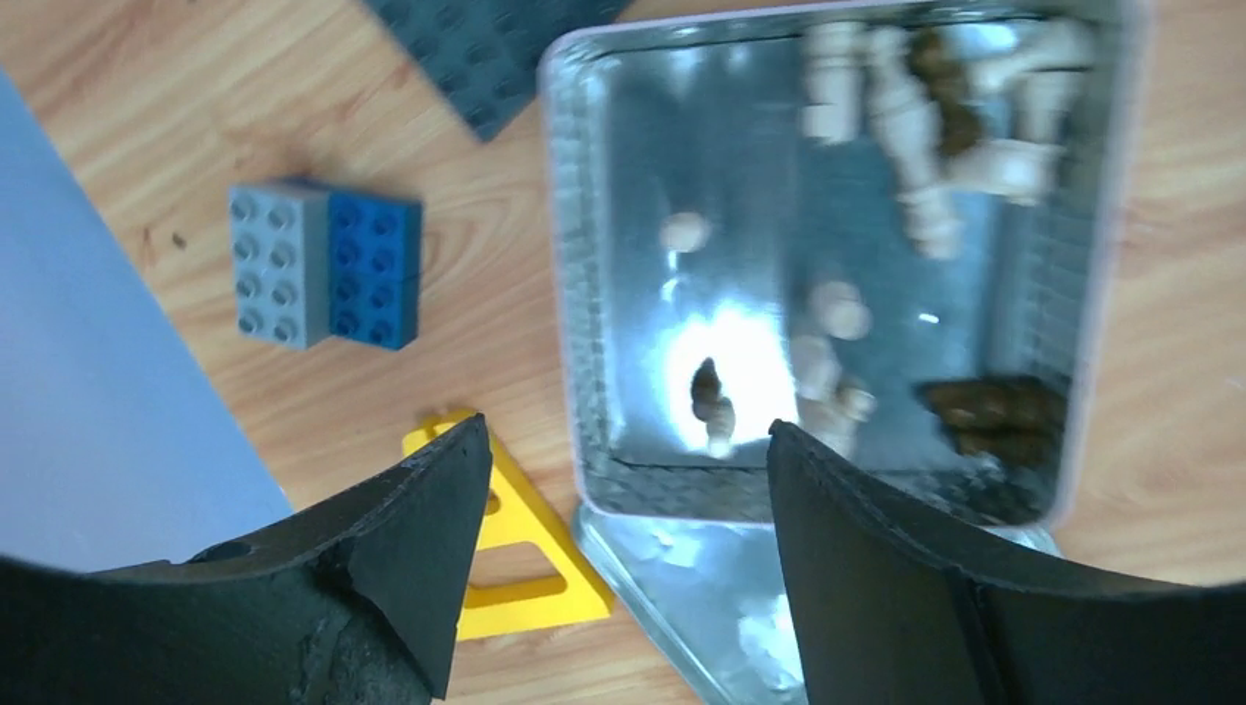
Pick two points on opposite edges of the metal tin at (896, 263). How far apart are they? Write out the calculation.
Actual size ≈ 18.6 cm
Edges: (557, 265), (1109, 262)
Size in the image = sqrt((1109 - 557)^2 + (265 - 262)^2) = 552 px
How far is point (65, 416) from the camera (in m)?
0.290
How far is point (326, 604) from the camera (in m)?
0.068
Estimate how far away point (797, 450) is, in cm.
12.4
